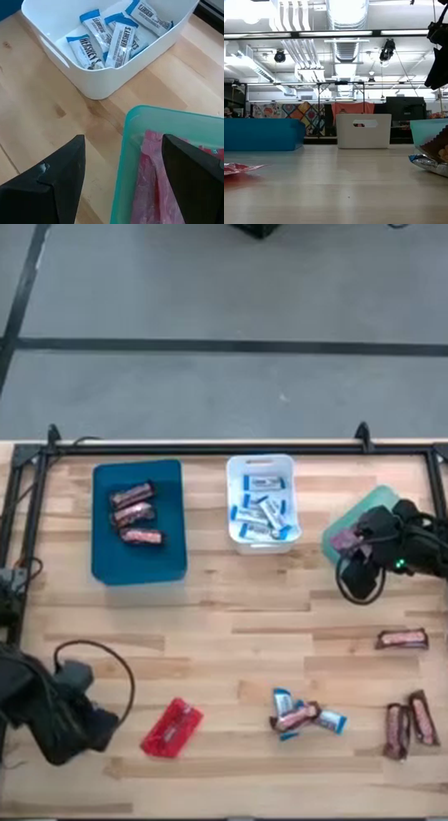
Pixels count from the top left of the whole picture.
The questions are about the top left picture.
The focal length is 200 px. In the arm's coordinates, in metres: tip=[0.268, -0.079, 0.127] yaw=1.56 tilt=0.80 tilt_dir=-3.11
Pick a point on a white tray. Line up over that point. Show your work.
White tray: at (98, 81)
Going straight down, the gripper lands at: (124, 178)
Offset right in the picture ≈ -0.028 m
Offset up in the picture ≈ 0.097 m
Picture right, in the arm's axes = (cos(yaw), sin(yaw)) = (cos(1.56), sin(1.56)) = (0.011, 1.000)
Picture up, in the arm's axes = (-sin(yaw), cos(yaw)) = (-1.000, 0.011)
Move = offset right × picture right + offset up × picture up = -0.028 × (0.011, 1.000) + 0.097 × (-1.000, 0.011) = (-0.097, -0.027) m
Goal = tip + move = (0.268, -0.079) + (-0.097, -0.027) = (0.171, -0.106) m
Distance to move = √((-0.097)² + (-0.027)²) = 0.101 m
Lined up already (within 0.02 m)? 0.101 ≥ 0.02, so no
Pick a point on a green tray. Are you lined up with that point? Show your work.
Green tray: at (185, 122)
Going straight down, the gripper lands at: (124, 178)
Offset right in the picture ≈ 0.062 m
Offset up in the picture ≈ 0.050 m
Picture right, in the arm's axes = (cos(yaw), sin(yaw)) = (cos(1.56), sin(1.56)) = (0.011, 1.000)
Picture up, in the arm's axes = (-sin(yaw), cos(yaw)) = (-1.000, 0.011)
Move = offset right × picture right + offset up × picture up = 0.062 × (0.011, 1.000) + 0.050 × (-1.000, 0.011) = (-0.049, 0.063) m
Goal = tip + move = (0.268, -0.079) + (-0.049, 0.063) = (0.219, -0.016) m
Distance to move = √((-0.049)² + 0.063²) = 0.080 m
Lined up (within 0.02 m)? 0.080 ≥ 0.02, so no
